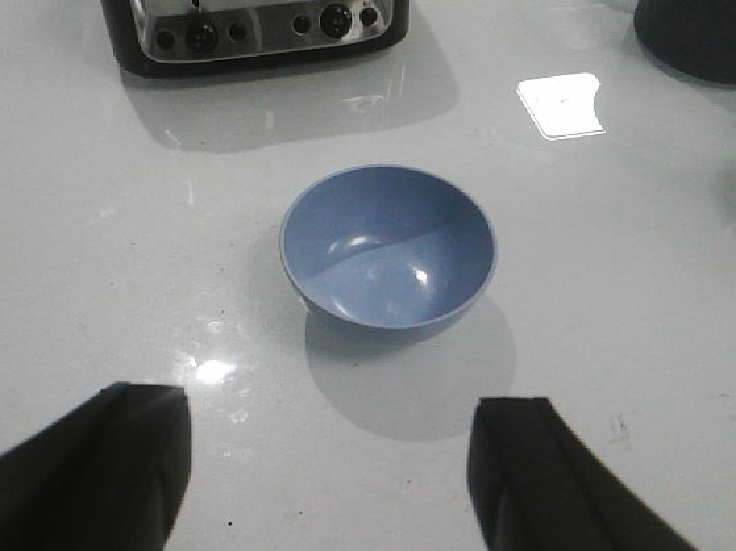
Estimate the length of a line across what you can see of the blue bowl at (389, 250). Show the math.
Physical size ≈ 13.3 cm
Edges: (283, 227), (493, 269)
Size in the image = √((493 - 283)² + (269 - 227)²) = 214 px
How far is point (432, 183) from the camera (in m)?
0.436
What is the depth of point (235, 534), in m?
0.346
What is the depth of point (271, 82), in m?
0.589
